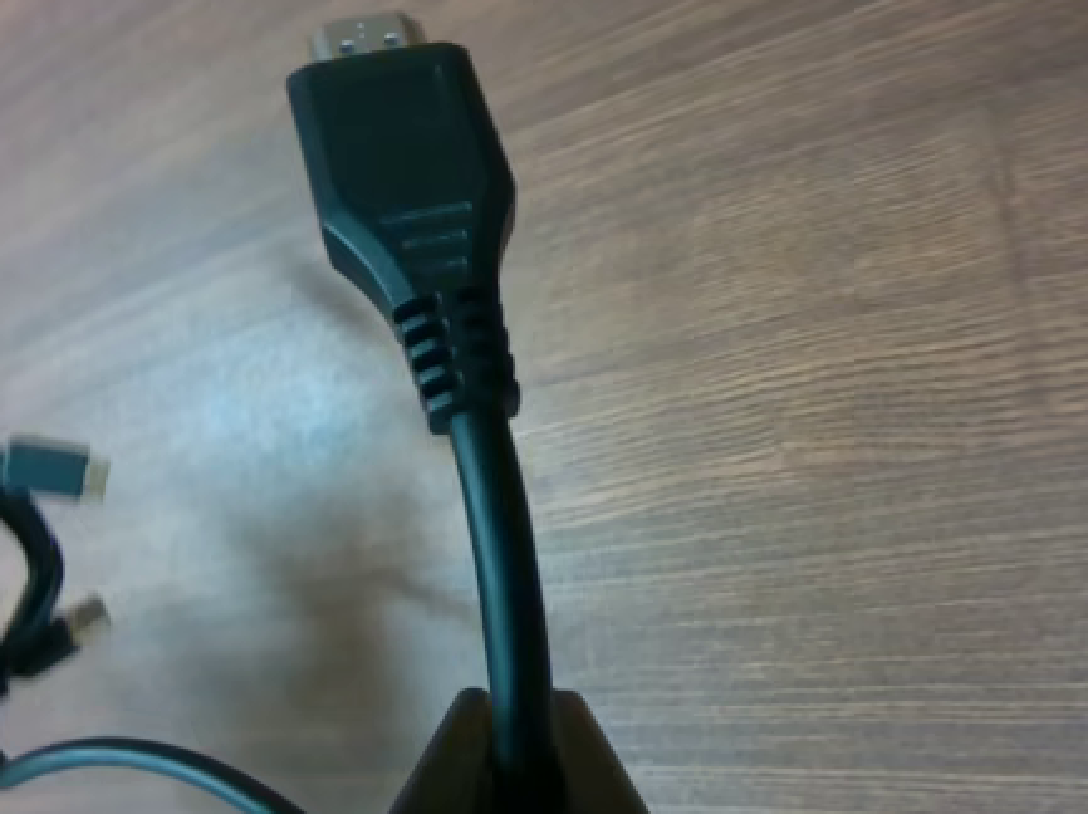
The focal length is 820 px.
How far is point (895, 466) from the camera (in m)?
0.248
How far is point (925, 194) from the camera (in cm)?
25.0
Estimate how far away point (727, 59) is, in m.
0.279
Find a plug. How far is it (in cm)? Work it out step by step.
Location: (413, 187)
Edge pixels: (324, 243), (514, 196)
Size in pixels = √((514 − 324)² + (243 − 196)²) = 196 px
Physical size ≈ 2.3 cm
Distance from the camera = focal length × physical size ÷ size in pixels = 820 × 2.3 ÷ 196 = 9.6 cm
